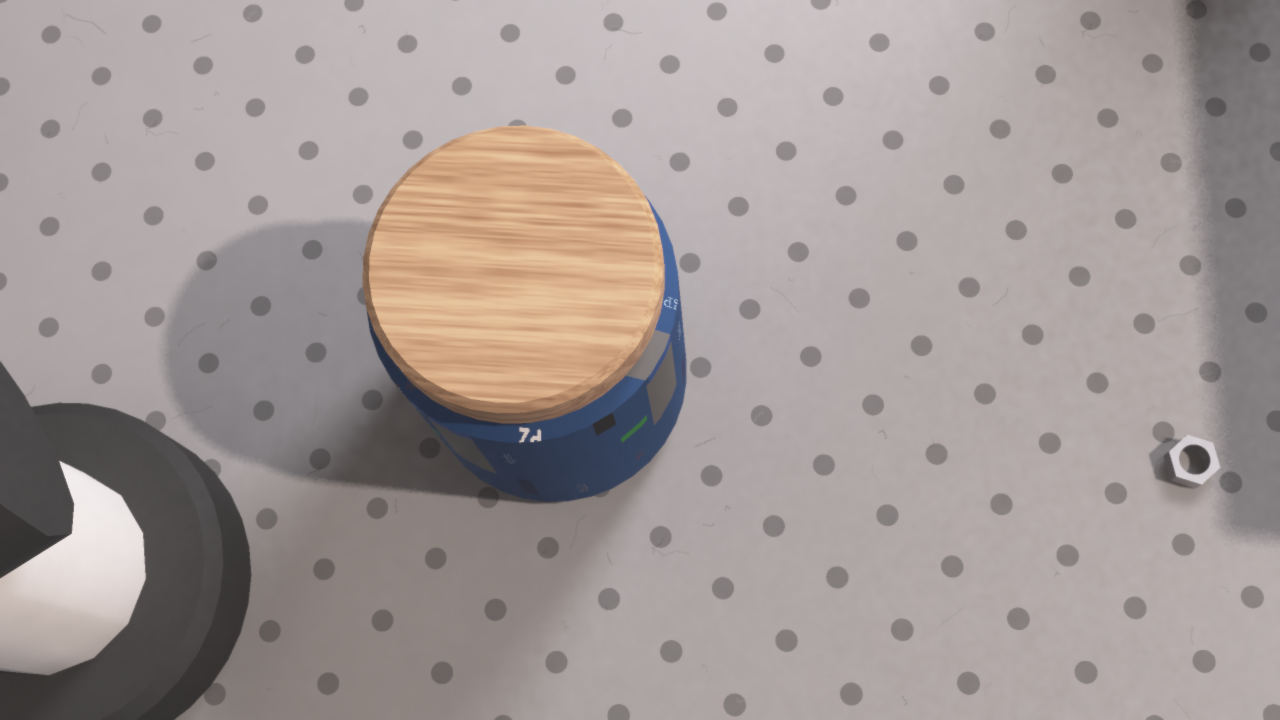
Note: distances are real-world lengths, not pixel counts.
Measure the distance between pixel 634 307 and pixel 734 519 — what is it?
0.117m

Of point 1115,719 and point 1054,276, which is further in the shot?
point 1054,276

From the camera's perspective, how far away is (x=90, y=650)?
42.6 centimetres

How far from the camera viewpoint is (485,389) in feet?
1.205

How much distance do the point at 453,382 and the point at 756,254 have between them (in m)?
0.148

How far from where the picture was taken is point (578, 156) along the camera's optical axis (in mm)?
381

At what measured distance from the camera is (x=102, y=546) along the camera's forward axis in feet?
1.339

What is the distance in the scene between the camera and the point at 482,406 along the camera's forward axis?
14.47 inches

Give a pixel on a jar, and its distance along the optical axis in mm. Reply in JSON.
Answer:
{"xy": [529, 310], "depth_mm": 372}

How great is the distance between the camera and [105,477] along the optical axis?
0.444m

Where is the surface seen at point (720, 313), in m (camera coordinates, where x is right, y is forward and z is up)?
(0.024, 0.483, 0.014)

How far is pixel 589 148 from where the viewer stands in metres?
0.382

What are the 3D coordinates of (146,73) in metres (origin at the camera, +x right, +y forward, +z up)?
(-0.158, 0.514, 0.092)

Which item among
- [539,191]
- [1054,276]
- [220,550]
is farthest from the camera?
[1054,276]

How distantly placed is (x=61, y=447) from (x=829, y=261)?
22.9 cm

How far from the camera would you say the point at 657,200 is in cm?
49.4

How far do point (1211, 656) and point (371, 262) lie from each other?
25.8 cm

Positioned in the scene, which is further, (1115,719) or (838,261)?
(838,261)
